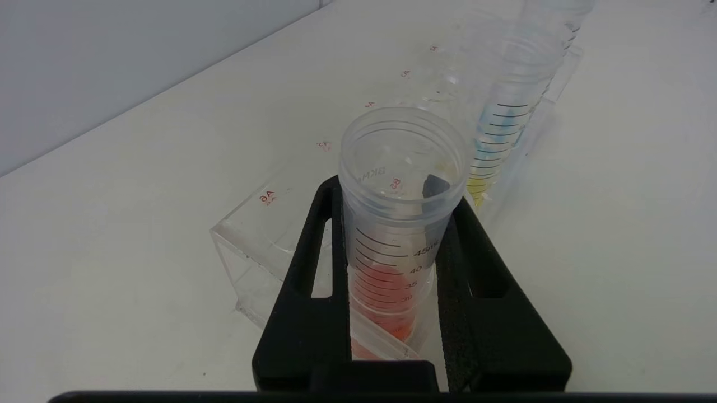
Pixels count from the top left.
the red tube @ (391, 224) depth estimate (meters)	0.097
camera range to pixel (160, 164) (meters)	0.246
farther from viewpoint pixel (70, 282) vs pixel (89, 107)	pixel (89, 107)
